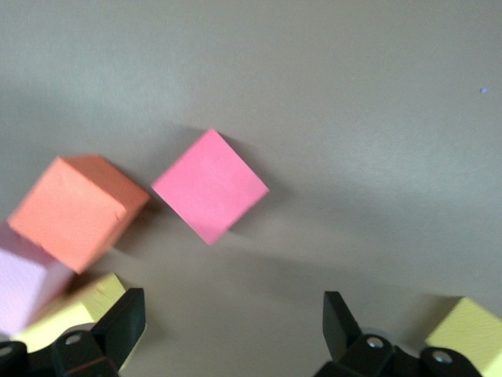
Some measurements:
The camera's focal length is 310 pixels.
**Question:** What is the fingertip distance to the yellow block seen at (469,330) in cm? Round it.
**Answer:** 25 cm

**Question:** What side-to-side motion aligns the claw with the pink block seen at (209,186) in cm? Round it.
**Answer:** left: 2 cm

**Question:** Measure how far the pink block seen at (209,186) sits above or below the gripper's centerline in the wrist view. Use cm. Round it.
**Answer:** up: 6 cm

**Question:** Tell me whether the jaws would still fall short of the pink block seen at (209,186) once pushed 4 cm along their axis. Return a boolean.
**Answer:** true

